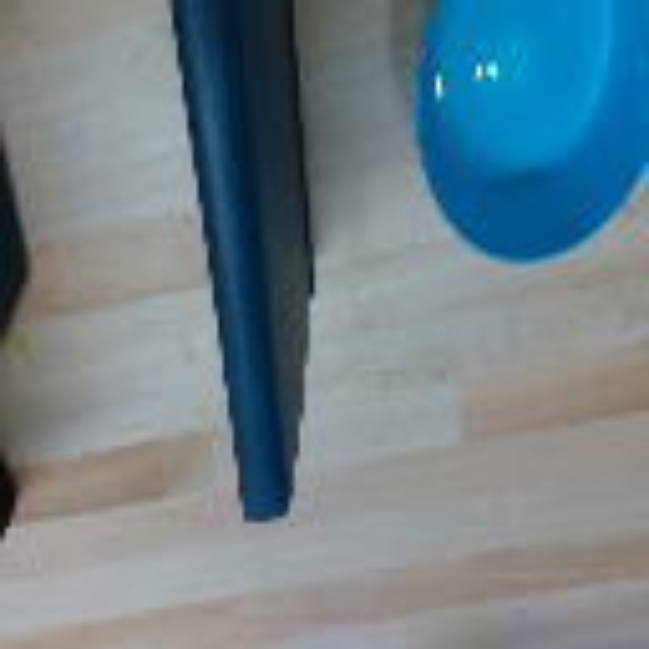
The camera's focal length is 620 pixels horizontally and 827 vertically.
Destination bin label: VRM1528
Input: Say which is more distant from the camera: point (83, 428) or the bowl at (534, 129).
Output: Point (83, 428)
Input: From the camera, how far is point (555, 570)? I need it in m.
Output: 0.444 m
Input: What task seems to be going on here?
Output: No clear task can be made out, as nothing is visibly being held or moved.
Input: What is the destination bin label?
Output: The destination bin label is VRM1528.
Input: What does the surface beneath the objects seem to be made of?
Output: Light-coloured wood
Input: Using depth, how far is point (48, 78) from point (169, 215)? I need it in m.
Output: 0.077 m
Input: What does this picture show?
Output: A shiny blue round dish and a long dark blue object sit over a pale wooden surface, with something black at the left edge.
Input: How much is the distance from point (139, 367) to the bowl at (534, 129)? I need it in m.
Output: 0.248 m
